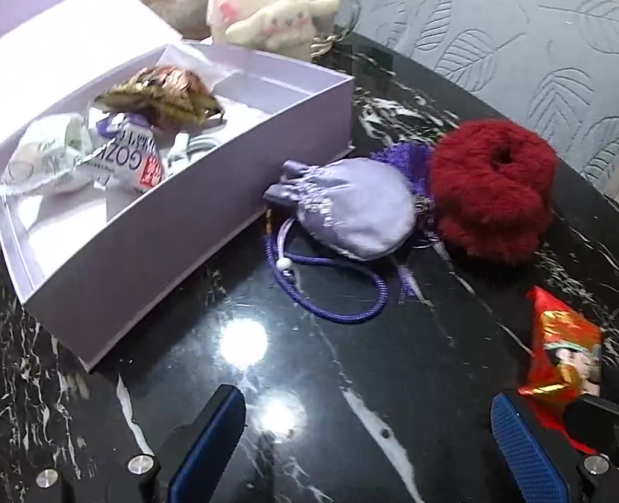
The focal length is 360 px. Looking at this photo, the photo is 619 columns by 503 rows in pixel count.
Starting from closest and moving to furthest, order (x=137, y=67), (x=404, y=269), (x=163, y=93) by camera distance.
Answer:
(x=404, y=269) < (x=163, y=93) < (x=137, y=67)

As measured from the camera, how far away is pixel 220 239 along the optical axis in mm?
197

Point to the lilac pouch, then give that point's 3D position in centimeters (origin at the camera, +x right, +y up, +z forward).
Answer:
(355, 211), at (2.2, 2.0, 17.4)

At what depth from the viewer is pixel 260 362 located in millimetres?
156

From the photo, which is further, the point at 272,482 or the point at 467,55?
the point at 467,55

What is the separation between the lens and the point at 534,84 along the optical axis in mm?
354

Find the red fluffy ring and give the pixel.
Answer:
[491,199]

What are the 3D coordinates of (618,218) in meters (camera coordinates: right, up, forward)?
(0.244, 0.035, 0.213)

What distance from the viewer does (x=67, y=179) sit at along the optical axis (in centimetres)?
22.2

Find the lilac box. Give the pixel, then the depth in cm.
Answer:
(190,258), 18.5 cm

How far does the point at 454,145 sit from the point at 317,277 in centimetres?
10.6

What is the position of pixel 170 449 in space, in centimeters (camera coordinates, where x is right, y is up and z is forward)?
(-3.7, -4.9, 7.8)

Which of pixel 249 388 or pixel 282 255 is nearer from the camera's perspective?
pixel 249 388

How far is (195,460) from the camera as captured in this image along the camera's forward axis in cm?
7.5

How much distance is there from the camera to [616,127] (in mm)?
283

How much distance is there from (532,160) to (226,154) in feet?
0.544

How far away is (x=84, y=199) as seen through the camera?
0.780 feet

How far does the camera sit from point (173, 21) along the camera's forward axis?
41.6 centimetres

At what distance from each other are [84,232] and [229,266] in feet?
0.385

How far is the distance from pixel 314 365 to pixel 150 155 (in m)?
0.166
